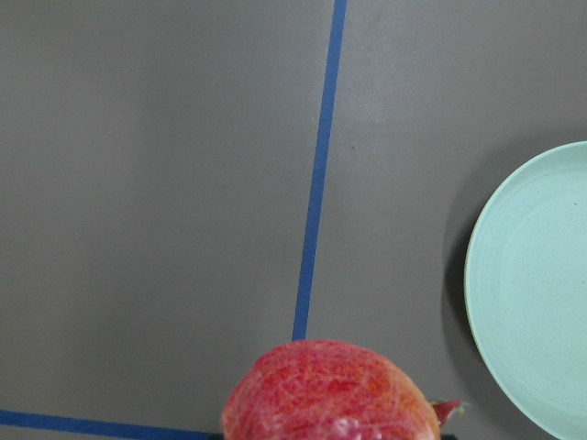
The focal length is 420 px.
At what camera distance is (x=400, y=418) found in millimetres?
148

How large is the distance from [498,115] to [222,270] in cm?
26.2

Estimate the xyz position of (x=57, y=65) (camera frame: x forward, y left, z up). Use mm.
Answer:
(343, 192, 124)

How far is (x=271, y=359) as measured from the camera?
0.168 meters

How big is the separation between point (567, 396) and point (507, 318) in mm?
72

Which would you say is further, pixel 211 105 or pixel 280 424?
pixel 211 105

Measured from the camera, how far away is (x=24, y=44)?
0.344 meters

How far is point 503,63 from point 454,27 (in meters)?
0.052

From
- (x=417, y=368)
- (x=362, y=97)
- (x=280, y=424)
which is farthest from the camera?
(x=362, y=97)

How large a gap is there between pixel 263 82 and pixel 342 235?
0.142 metres

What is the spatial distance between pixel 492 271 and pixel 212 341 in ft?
0.723

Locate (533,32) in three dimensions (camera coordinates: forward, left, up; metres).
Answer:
(0.367, -0.209, 0.162)

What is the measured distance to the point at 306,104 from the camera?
0.348 metres

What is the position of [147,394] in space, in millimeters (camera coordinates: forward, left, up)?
(312, 108, -130)

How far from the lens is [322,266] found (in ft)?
1.086

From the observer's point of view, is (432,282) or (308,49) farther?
(308,49)

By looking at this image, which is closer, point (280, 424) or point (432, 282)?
point (280, 424)

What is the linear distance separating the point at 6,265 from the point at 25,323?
46 mm

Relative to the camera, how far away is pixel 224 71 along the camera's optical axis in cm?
34.9

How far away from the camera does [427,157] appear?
0.347 meters

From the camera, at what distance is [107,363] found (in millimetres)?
313

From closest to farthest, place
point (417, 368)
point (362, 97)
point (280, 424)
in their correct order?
point (280, 424) → point (417, 368) → point (362, 97)

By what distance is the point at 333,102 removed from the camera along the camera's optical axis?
13.77 inches
